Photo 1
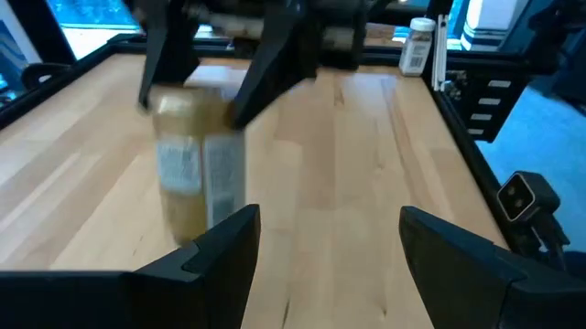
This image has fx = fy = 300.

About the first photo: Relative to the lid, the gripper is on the right.
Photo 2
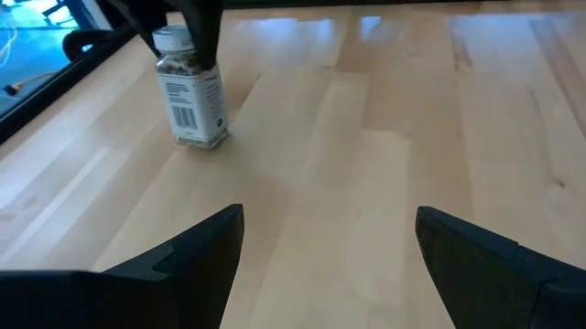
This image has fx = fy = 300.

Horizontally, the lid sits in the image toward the left.
